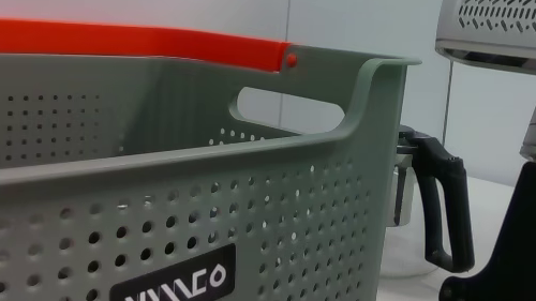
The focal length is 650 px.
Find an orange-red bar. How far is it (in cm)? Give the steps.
Position in the image: (138, 39)
Opposite edges: (143, 56), (145, 26)
Size in the image = sqrt((145 - 143)^2 + (56 - 26)^2) = 30 px
Actual size: about 2.4 cm
Distance from the camera = focal length * actual size / size in the image = 650 * 2.4 / 30 = 52.0 cm
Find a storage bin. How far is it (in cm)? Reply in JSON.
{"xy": [212, 214], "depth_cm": 26.4}
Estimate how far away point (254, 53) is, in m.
0.486
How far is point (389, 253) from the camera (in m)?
0.594
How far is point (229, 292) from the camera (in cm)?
27.8
